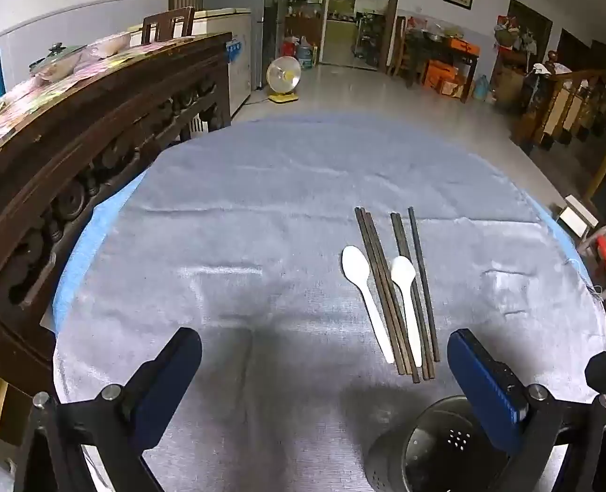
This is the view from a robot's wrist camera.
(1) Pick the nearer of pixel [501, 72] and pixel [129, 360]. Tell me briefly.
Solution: Out of pixel [501, 72] and pixel [129, 360], closest to the camera is pixel [129, 360].
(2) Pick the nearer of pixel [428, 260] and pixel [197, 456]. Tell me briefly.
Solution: Out of pixel [428, 260] and pixel [197, 456], closest to the camera is pixel [197, 456].
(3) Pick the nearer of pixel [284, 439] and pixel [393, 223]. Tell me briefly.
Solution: Out of pixel [284, 439] and pixel [393, 223], closest to the camera is pixel [284, 439].
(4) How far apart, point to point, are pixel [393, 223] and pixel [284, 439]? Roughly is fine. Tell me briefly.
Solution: Pixel [393, 223] and pixel [284, 439] are 31cm apart.
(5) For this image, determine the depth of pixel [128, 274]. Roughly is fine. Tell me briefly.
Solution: Measured from the camera, pixel [128, 274] is 31cm away.
